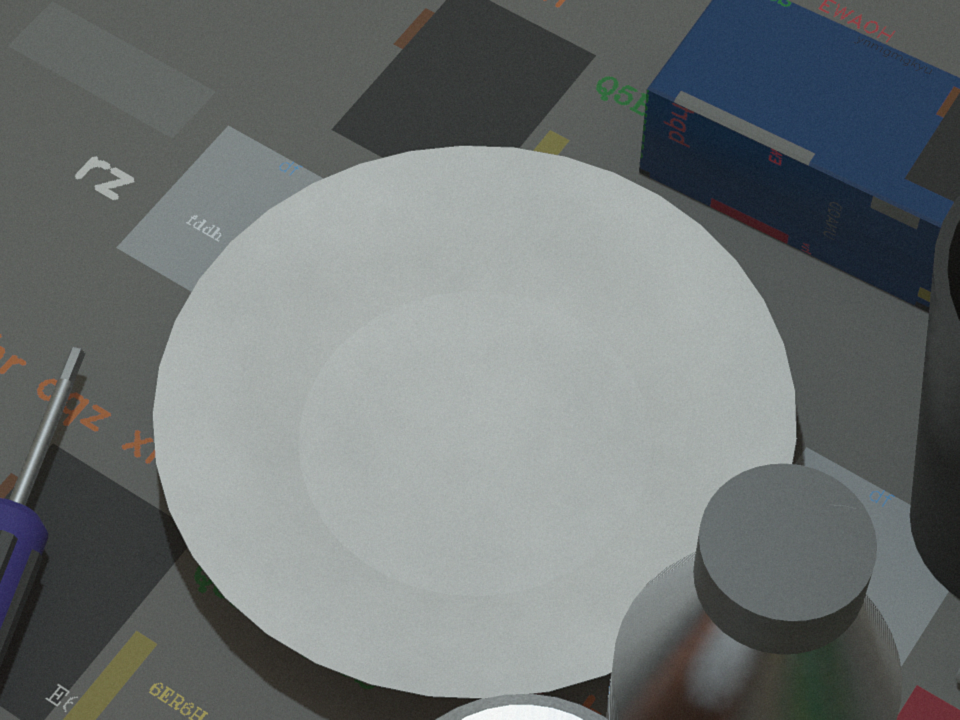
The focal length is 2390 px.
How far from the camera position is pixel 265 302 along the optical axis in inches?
24.33

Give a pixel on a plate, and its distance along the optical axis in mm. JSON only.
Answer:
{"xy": [462, 414], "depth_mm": 612}

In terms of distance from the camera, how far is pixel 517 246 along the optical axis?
2.076 feet

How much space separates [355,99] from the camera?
671mm

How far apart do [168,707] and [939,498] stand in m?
0.190

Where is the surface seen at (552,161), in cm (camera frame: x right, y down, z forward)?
(1.9, -5.3, 63.3)

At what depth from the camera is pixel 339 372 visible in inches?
24.36

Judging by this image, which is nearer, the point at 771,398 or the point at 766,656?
the point at 766,656

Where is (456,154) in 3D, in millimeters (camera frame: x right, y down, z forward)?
(-6, -55, 635)

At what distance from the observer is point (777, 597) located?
1.305 ft

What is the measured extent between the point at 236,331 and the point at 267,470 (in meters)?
0.039

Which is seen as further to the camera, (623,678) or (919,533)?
(919,533)

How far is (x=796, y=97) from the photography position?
62.4 cm

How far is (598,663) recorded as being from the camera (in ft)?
1.825

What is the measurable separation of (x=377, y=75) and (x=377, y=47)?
0.010 m

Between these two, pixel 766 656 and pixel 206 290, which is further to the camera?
pixel 206 290

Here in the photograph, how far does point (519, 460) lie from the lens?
60.5 centimetres

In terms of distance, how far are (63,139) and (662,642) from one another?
0.299 meters
